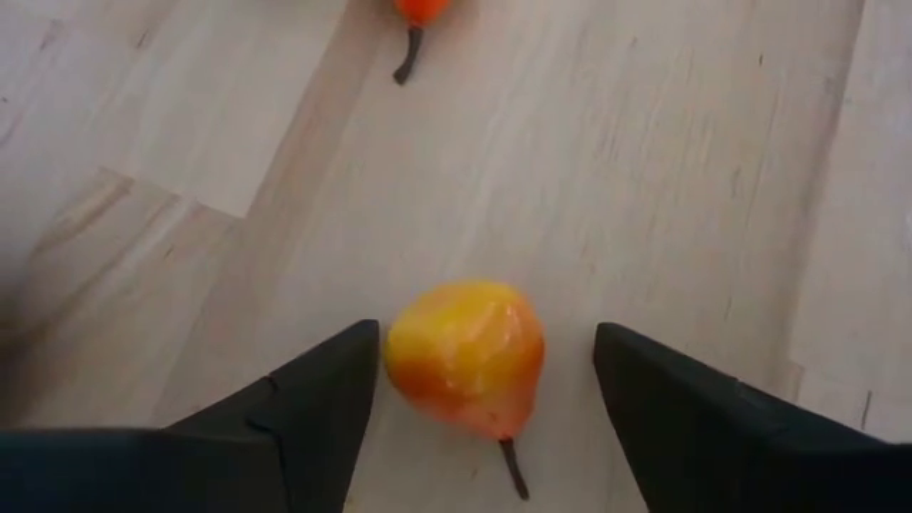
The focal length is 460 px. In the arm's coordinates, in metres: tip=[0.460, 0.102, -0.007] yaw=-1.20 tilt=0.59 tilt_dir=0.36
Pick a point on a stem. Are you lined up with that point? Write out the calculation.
Stem: at (508, 448)
Where the gripper would land: (497, 339)
Error right in the picture ≈ 0.002 m
Error up in the picture ≈ -0.024 m
Picture right, in the arm's axes = (cos(yaw), sin(yaw)) = (cos(-1.20), sin(-1.20)) = (0.362, -0.932)
Picture up, in the arm's axes = (-sin(yaw), cos(yaw)) = (0.932, 0.362)
Move = error right × picture right + error up × picture up = 0.002 × (0.362, -0.932) + (-0.024) × (0.932, 0.362) = (-0.022, -0.011) m
Target = tip + move = (0.460, 0.102) + (-0.022, -0.011) = (0.438, 0.091) m
Length of the move = √((-0.022)² + (-0.011)²) = 0.025 m
Lined up (within 0.02 m)? 0.025 ≥ 0.02, so no
